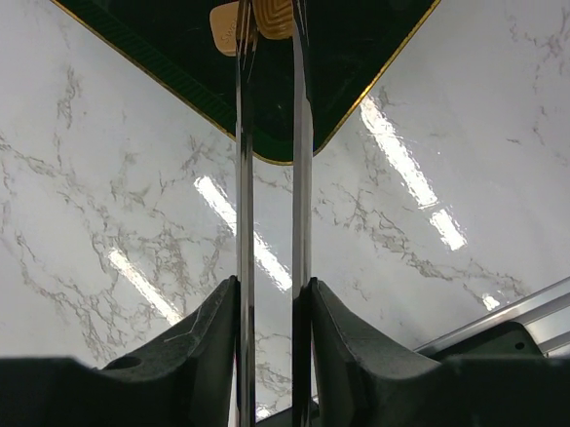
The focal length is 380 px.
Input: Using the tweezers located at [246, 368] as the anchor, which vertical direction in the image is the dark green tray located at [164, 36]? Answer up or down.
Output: Up
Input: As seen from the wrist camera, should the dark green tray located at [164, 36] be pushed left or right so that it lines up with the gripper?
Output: Right
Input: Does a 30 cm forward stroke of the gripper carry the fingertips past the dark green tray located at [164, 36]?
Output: Yes
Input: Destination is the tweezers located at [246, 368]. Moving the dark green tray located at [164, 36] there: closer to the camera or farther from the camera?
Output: Closer
